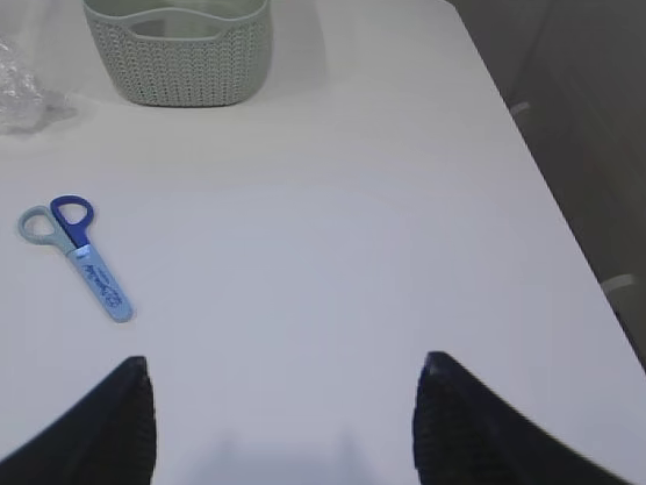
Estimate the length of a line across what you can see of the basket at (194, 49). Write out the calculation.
Physical size ~ 14.4 cm
Opposite edges: (99, 50), (271, 50)
Size in pixels = 271 - 99 = 172 px
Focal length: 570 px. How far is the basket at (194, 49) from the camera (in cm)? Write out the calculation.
Depth = focal length * physical size / size in pixels = 570 * 14.4 / 172 = 47.7 cm
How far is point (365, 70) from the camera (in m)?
0.567
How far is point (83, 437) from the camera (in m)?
0.085
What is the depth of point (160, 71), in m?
0.478
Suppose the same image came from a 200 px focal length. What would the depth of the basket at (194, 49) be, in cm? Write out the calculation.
Depth = focal length * physical size / size in pixels = 200 * 14.4 / 172 = 16.7 cm
